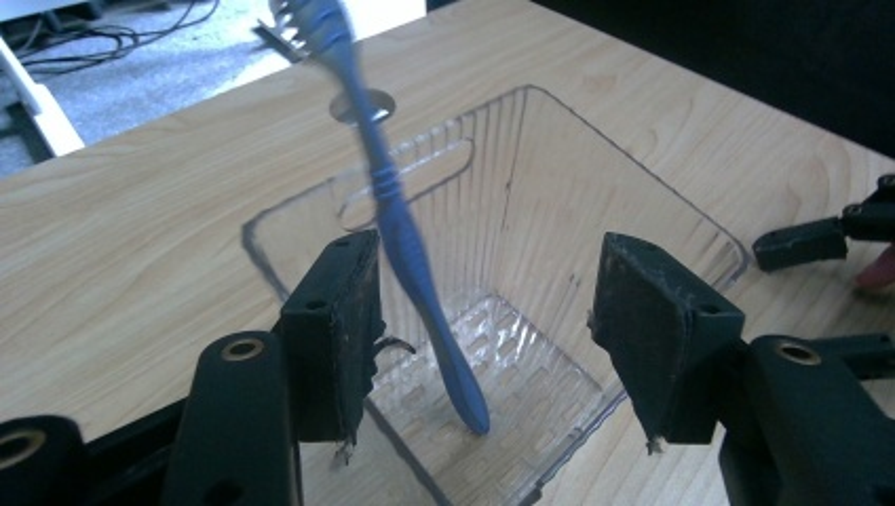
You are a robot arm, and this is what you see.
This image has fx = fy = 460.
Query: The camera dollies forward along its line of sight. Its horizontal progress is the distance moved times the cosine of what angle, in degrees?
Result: 51
